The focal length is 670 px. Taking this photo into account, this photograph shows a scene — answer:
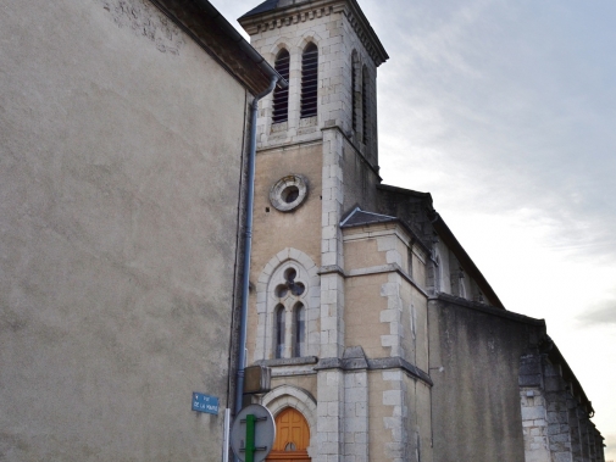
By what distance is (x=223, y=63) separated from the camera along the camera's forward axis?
28.9ft

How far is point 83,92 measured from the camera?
6.53 meters

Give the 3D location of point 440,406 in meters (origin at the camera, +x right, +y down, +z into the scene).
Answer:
(3.25, 4.28, 16.30)

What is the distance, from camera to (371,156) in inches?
772

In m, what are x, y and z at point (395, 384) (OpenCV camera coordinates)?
(1.90, 3.31, 14.46)

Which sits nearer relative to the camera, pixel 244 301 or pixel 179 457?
pixel 179 457

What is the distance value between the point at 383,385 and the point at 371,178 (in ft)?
21.7

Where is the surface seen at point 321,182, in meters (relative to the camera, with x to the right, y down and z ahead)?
(0.35, -1.23, 16.95)

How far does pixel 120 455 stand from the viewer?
20.6 ft

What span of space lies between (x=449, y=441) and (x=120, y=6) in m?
12.6

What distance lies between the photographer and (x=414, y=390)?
15304 millimetres

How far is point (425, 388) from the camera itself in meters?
16.2

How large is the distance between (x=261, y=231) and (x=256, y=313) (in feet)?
7.19

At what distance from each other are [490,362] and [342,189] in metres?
5.58

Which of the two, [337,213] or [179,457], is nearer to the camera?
[179,457]

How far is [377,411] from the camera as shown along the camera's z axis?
14531 mm

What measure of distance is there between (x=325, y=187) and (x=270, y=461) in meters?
6.56

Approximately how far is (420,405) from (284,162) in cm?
702

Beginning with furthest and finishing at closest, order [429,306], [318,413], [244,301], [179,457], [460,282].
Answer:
[460,282]
[429,306]
[318,413]
[244,301]
[179,457]

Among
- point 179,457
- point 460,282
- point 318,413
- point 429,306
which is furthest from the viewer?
point 460,282

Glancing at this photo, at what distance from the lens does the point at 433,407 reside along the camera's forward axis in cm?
1634

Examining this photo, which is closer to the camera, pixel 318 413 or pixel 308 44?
pixel 318 413

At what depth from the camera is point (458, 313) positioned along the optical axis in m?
17.1
